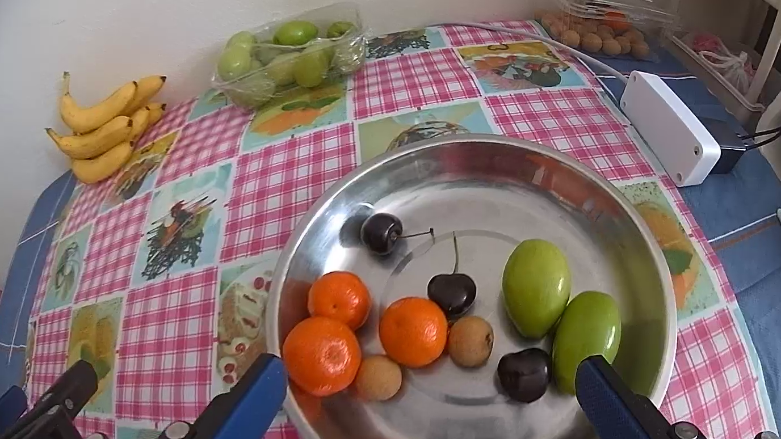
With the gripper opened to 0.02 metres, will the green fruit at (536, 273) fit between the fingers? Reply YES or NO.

NO

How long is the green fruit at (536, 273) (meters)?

0.054

